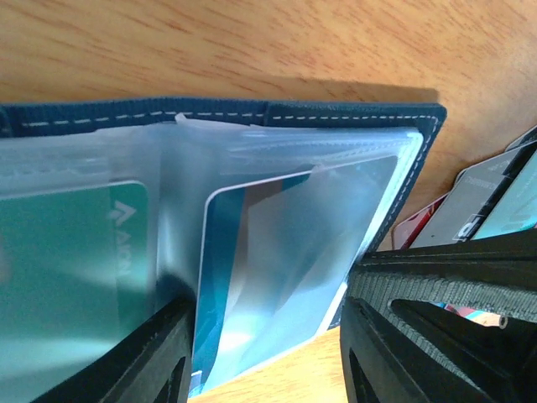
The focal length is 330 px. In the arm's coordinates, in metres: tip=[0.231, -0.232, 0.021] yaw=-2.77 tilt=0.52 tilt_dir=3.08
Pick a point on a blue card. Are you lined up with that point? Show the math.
Blue card: pixel (216, 286)
Where the gripper would land: (263, 308)
Gap right in the image ≈ -0.013 m
Gap up in the image ≈ 0.018 m
Image right, in the arm's axes = (cos(yaw), sin(yaw)) = (cos(-2.77), sin(-2.77)) = (-0.932, -0.363)
Image up, in the arm's axes = (-sin(yaw), cos(yaw)) = (0.363, -0.932)
Move = gap right * image right + gap up * image up = -0.013 * (-0.932, -0.363) + 0.018 * (0.363, -0.932) = (0.019, -0.012) m
New position = tip + move = (0.231, -0.232) + (0.019, -0.012) = (0.250, -0.244) m
Distance to move = sqrt(0.019^2 + (-0.012)^2) = 0.022 m
Lined up (within 0.02 m)? 0.022 >= 0.02, so no
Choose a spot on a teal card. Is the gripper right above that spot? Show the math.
Teal card: pixel (76, 253)
Where the gripper would land: (263, 308)
Gap right in the image ≈ -0.039 m
Gap up in the image ≈ 0.035 m
Image right, in the arm's axes = (cos(yaw), sin(yaw)) = (cos(-2.77), sin(-2.77)) = (-0.932, -0.363)
Image up, in the arm's axes = (-sin(yaw), cos(yaw)) = (0.363, -0.932)
Move = gap right * image right + gap up * image up = -0.039 * (-0.932, -0.363) + 0.035 * (0.363, -0.932) = (0.049, -0.018) m
New position = tip + move = (0.231, -0.232) + (0.049, -0.018) = (0.280, -0.250) m
Distance to move = sqrt(0.049^2 + (-0.018)^2) = 0.052 m
Lined up (within 0.02 m)? 0.052 >= 0.02, so no
